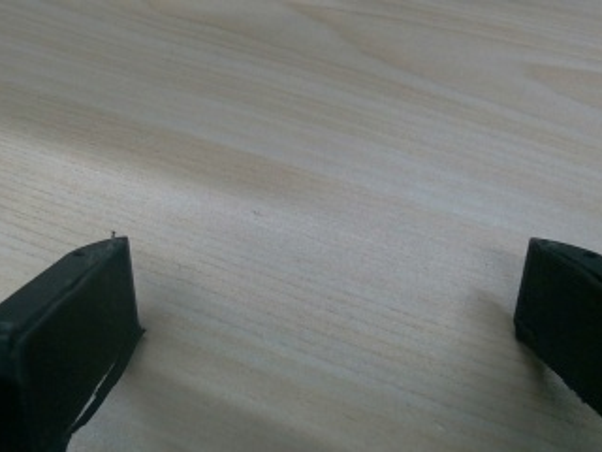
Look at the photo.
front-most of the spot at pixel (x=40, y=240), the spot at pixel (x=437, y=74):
the spot at pixel (x=40, y=240)
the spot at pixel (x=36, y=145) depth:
12.1 centimetres
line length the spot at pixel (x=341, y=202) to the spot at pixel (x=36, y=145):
9.4 centimetres
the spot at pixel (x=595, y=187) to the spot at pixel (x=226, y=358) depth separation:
2.5 centimetres
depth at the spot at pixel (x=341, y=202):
11.5 centimetres
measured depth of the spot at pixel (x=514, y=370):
9.6 centimetres
